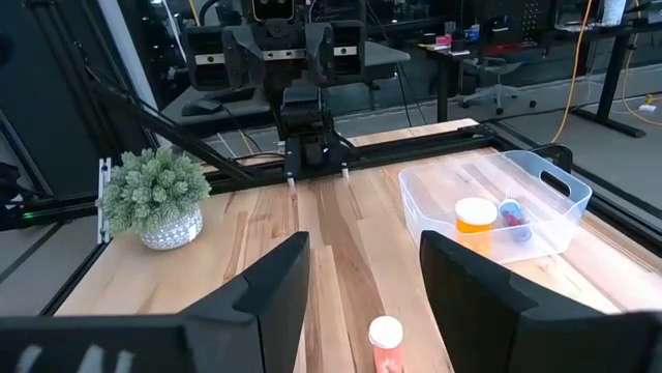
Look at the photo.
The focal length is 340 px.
The approach depth from the fingertips to the white cap at (x=385, y=335) is about 10.7 centimeters.
In the left-right direction, the white cap at (x=385, y=335) is displaced from the claw by 2.5 centimeters to the right.
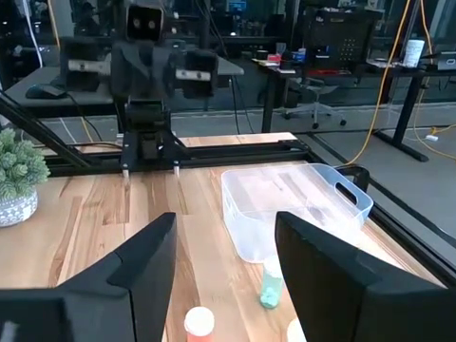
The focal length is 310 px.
The approach depth from the fingertips to the white cap at (x=199, y=314) is about 11.0 centimeters.
In the left-right direction, the white cap at (x=199, y=314) is displaced from the claw by 1.4 centimeters to the left.
